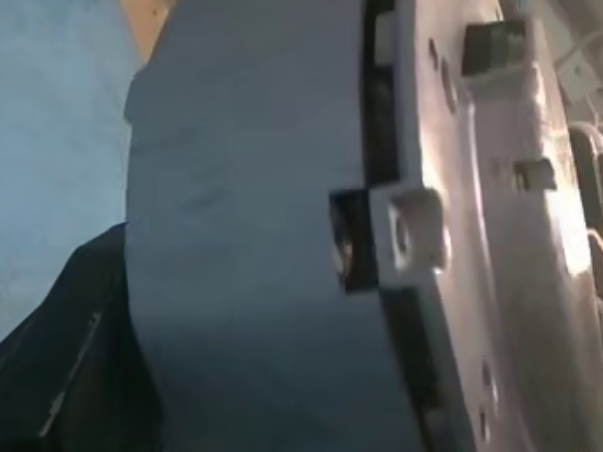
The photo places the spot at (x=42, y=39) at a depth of 34.6 centimetres.
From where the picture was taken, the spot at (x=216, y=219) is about 6.6 centimetres away.
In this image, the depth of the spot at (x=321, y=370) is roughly 6.3 centimetres.
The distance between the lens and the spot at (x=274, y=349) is 6.4 centimetres.
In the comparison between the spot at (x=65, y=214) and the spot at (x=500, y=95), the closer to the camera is the spot at (x=500, y=95).
